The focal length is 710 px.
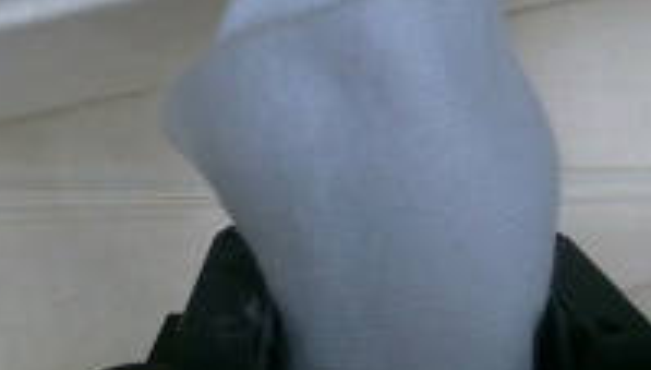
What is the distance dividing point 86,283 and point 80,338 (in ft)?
0.053

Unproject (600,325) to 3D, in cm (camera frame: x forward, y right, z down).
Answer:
(7.7, 3.0, 1.6)

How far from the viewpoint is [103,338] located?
201 mm

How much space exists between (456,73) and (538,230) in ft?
0.069

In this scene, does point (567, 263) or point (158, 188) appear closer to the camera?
point (567, 263)

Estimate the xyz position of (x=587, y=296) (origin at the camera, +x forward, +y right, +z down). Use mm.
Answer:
(83, 31, 13)

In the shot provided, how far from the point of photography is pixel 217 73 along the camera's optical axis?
0.263 feet

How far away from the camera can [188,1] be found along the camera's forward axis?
0.104 m

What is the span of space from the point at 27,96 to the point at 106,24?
0.057 m

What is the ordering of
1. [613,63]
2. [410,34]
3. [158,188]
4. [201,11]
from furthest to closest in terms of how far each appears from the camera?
[613,63] > [158,188] > [201,11] > [410,34]

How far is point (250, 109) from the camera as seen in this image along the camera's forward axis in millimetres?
79

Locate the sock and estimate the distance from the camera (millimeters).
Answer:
[377, 168], 77 millimeters

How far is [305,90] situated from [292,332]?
2.8 centimetres

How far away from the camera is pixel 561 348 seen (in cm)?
7.7

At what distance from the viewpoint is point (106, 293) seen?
0.660 feet

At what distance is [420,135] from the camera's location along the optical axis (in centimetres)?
7.6

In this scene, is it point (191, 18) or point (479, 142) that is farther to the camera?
point (191, 18)

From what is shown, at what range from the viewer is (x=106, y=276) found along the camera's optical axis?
20.1 cm
